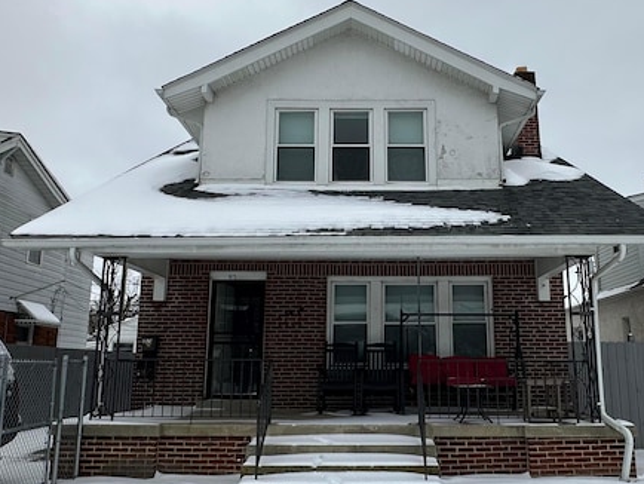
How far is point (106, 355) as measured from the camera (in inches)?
341

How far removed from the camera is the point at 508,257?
958cm

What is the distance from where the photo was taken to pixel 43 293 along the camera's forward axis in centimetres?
1898

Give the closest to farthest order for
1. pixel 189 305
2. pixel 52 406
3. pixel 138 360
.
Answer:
pixel 52 406 → pixel 138 360 → pixel 189 305

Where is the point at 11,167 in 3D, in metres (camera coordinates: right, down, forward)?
(-8.65, -2.10, 17.55)

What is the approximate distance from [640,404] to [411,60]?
7.34 m

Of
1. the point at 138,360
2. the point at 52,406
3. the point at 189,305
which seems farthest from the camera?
the point at 189,305

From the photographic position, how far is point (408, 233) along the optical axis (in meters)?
7.61

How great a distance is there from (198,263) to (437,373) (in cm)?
458

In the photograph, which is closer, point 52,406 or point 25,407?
point 52,406

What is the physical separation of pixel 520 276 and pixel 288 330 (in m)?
4.07

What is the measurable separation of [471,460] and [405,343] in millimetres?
2941

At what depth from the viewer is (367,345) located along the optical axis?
9399mm

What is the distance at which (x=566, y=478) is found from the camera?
6.95 meters

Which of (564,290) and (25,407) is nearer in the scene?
(564,290)

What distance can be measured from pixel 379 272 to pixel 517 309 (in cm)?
242

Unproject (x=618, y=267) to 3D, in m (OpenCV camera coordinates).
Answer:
(8.47, 0.75, 16.40)

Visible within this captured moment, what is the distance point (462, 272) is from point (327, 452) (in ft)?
14.0

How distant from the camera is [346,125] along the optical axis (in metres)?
10.1

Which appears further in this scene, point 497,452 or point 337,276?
point 337,276

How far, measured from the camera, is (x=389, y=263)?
401 inches

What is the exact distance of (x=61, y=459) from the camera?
7702mm

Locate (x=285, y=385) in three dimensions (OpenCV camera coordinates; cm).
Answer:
(-59, 239, 1005)
